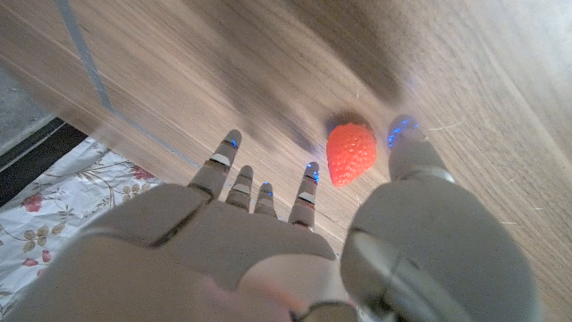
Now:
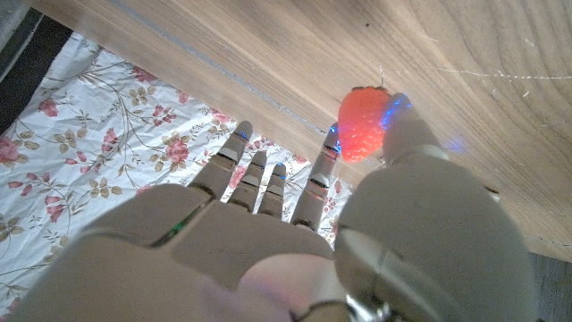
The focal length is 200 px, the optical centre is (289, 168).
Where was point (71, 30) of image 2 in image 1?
[86, 135]
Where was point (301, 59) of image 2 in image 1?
[291, 182]
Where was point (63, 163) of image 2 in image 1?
[20, 264]
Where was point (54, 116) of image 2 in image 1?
[35, 211]
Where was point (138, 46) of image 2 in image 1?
[146, 154]
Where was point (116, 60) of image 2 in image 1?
[120, 160]
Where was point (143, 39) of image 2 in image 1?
[152, 151]
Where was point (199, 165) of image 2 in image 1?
hidden
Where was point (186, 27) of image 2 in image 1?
[194, 149]
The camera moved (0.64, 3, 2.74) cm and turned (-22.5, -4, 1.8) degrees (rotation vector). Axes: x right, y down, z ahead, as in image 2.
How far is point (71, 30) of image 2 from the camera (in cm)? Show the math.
Same point in image 1: (86, 135)
Lens distortion: small, but non-square pixels can throw off triangulation
Depth by eye ≈ 46.1 cm
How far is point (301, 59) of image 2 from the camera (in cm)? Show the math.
Same point in image 1: (291, 182)
Lens distortion: small, but non-square pixels can throw off triangulation
Depth by eye ≈ 23.9 cm
